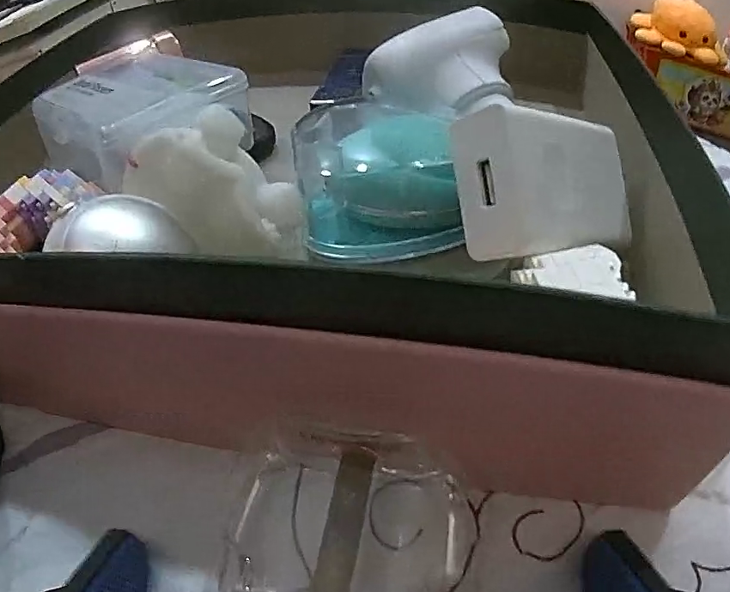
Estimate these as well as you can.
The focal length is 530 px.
What's the depth to the white charger @ (536, 187)? Use inches. Answer: 5 in
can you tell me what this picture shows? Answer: an open box with a pink outside and dark rim, filled with small items like clear plastic containers and white gadgets, sitting on a white patterned surface in front of a gripper.
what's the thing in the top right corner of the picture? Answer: an orange plush toy
The box @ (287, 393) vs the orange plush @ (686, 20): is the first one farther from the camera? Answer: no
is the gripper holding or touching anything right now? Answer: it doesn't look like it's gripping anything, though there's a clear plastic object between its jaws.
